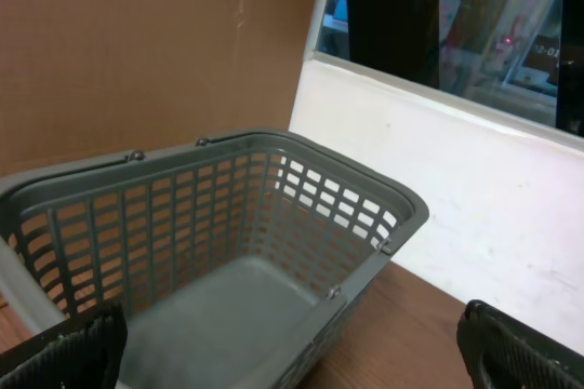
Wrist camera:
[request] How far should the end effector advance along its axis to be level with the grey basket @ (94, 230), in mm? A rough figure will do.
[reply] ~256mm
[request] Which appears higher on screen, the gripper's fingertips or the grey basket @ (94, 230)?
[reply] The grey basket @ (94, 230)
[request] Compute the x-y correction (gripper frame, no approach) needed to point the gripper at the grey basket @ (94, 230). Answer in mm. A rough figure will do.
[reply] Left by 215mm / down by 132mm
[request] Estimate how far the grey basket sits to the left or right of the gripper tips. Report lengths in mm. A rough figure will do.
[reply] Left by 215mm
